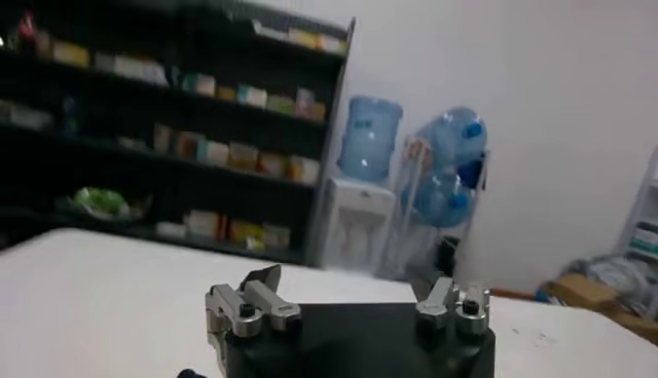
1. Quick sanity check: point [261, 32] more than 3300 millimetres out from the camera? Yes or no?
No.
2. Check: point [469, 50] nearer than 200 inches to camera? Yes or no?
Yes.
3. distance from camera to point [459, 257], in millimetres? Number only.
2143
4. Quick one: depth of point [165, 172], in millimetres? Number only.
1767
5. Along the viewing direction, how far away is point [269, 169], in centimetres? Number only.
174.3
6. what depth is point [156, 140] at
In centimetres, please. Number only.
166.1
